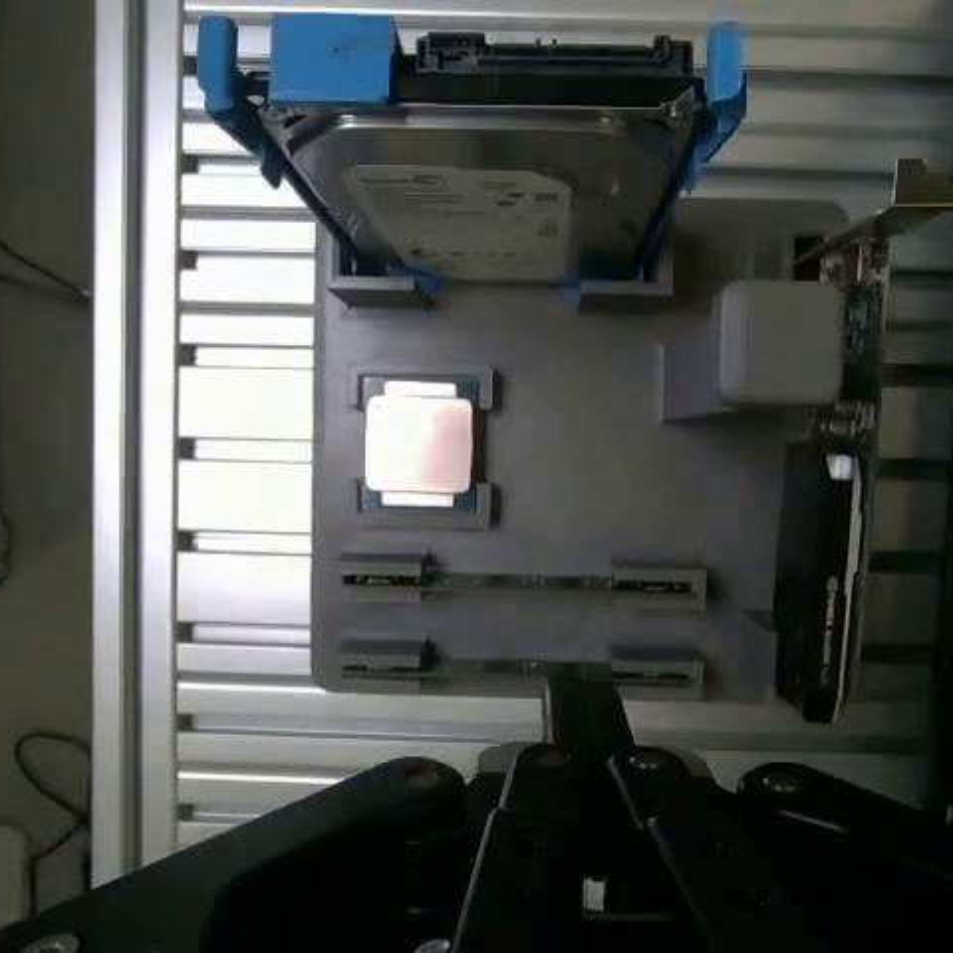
**how wide would u say the square silver processor chip near x=417, y=435 is
Reply in plain English.**
I'd estimate 4.2 cm.

**Compare the square silver processor chip near x=417, y=435 with the grey moulded fixture block near x=765, y=352: which one is closer to the camera? Reply in plain English.**
Closer: the grey moulded fixture block

